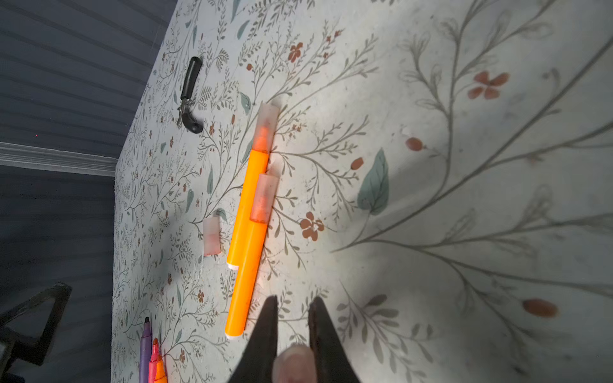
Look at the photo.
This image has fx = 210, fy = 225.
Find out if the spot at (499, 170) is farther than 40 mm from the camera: Yes.
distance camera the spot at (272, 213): About 172 mm.
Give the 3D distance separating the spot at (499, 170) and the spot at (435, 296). About 56 mm.
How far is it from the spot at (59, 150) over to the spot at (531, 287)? About 1019 mm.
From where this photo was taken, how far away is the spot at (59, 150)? About 667 mm.
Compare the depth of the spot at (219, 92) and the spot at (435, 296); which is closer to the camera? The spot at (435, 296).
